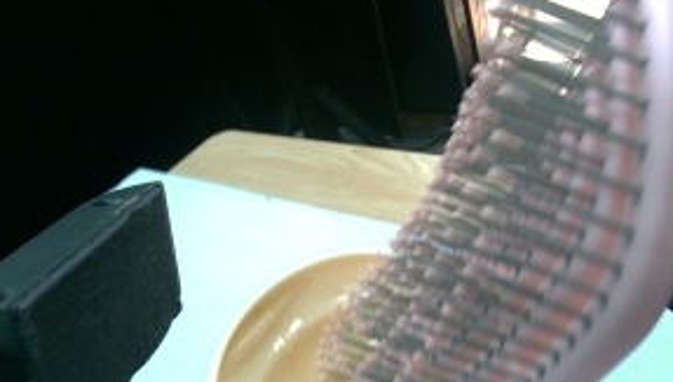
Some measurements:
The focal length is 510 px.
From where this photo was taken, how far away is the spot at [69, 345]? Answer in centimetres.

6.7 centimetres

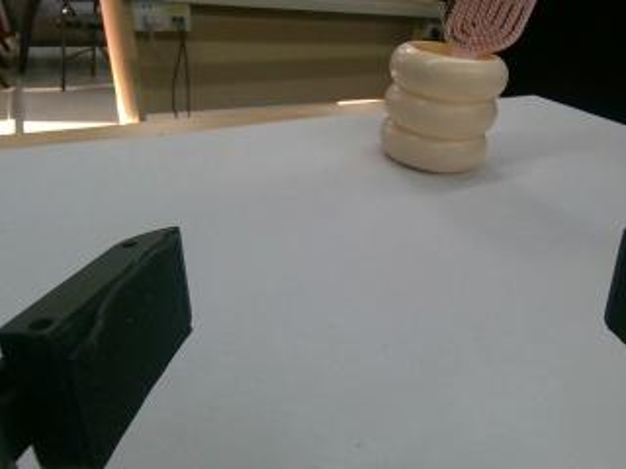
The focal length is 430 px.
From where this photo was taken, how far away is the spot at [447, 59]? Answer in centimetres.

33.9 centimetres

